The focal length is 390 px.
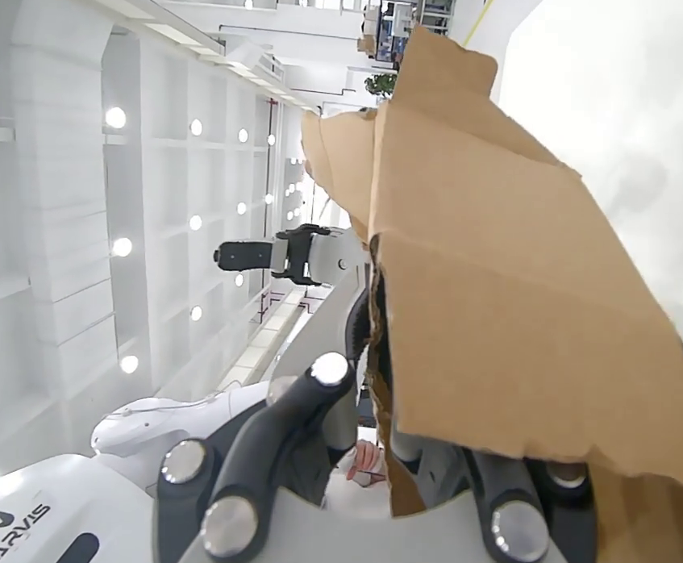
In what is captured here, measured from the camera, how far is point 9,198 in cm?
373.3

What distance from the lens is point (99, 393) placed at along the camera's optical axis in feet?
14.65

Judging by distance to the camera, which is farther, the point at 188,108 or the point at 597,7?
the point at 188,108

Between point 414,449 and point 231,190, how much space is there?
658.8cm

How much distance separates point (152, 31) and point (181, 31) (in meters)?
0.38

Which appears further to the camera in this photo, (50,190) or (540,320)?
(50,190)

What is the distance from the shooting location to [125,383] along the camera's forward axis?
15.650 ft

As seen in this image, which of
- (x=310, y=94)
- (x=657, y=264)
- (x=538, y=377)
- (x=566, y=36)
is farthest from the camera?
(x=310, y=94)

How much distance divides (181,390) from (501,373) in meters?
6.10

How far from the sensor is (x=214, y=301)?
6156mm

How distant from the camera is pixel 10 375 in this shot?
12.761ft

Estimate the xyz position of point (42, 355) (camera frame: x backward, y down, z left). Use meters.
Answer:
(-4.034, 0.720, 2.933)

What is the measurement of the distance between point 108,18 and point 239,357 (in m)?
4.79

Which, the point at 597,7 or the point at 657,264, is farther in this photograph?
the point at 597,7

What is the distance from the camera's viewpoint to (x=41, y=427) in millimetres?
3930

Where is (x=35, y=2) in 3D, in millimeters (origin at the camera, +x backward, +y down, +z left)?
(-3424, -2509, 2797)

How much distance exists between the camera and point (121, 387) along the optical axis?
15.486 feet

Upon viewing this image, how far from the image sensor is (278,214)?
23.033ft

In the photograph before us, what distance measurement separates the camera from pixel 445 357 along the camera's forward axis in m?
0.07

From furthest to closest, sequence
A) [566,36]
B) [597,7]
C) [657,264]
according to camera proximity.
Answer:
[566,36], [597,7], [657,264]

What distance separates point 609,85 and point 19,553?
65.6 centimetres

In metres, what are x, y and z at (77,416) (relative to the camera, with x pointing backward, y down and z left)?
(-4.242, 1.387, 2.726)
